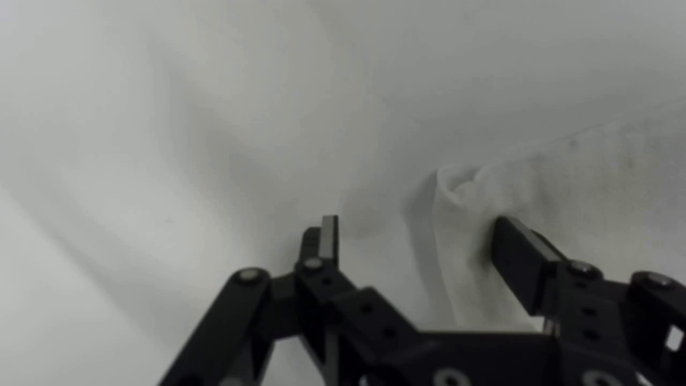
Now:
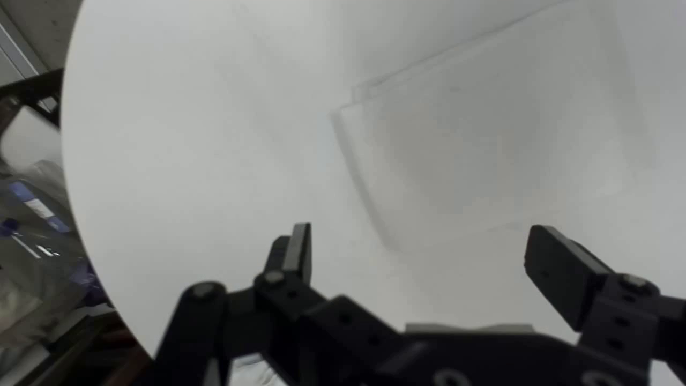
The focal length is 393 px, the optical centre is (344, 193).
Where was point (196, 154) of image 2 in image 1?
[234, 224]
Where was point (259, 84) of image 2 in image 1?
[399, 21]
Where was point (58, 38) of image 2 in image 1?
out of view
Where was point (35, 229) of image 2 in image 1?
out of view
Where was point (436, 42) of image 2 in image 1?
out of view
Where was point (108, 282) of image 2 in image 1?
out of view
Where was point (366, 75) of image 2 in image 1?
out of view
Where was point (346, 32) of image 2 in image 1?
out of view
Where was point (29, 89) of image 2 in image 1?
out of view
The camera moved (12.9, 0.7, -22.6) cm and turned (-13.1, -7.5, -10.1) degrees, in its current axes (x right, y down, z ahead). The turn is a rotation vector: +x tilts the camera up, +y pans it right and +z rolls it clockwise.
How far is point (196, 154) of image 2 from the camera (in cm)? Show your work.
Match in image 1: (234, 224)
Lens distortion: small
Without the rotation = (234, 224) rotated by (13.1, 7.5, 10.1) degrees = (291, 119)
Parallax in x = 291 − 196 = 95 px
Pixels from centre = 291 − 344 = -53 px
Depth = (focal length × move right − pixels from centre × move ahead) / parallax = (393 × 12.9 − (-53) × (-22.6)) / 95 = (5069.7 − 1197.8) / 95 = 3871.9 / 95 = 40.8 cm
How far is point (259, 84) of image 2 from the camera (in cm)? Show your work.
Match in image 1: (399, 21)
Lens distortion: small
Without the rotation = (399, 21) rotated by (13.1, 7.5, 10.1) degrees = (509, -88)
Parallax in x = 509 − 259 = 250 px
Pixels from centre = 509 − 344 = 165 px
Depth = (focal length × move right − pixels from centre × move ahead) / parallax = (393 × 12.9 − 165 × (-22.6)) / 250 = (5069.7 − (-3729)) / 250 = 8798.7 / 250 = 35.2 cm
